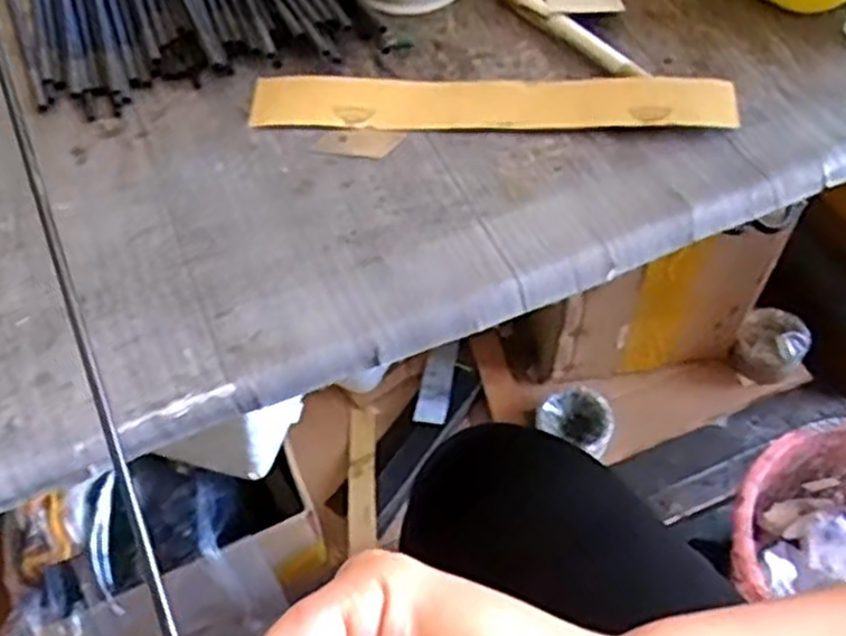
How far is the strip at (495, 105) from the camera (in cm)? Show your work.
Endpoints: (250, 101), (736, 101)
True size ~ 23.2 cm
Size in pixels = 736 - 250 = 486 px
Focal length ~ 820 px
Distance from the camera = focal length * true size / size in pixels = 820 * 23.2 / 486 = 39.1 cm
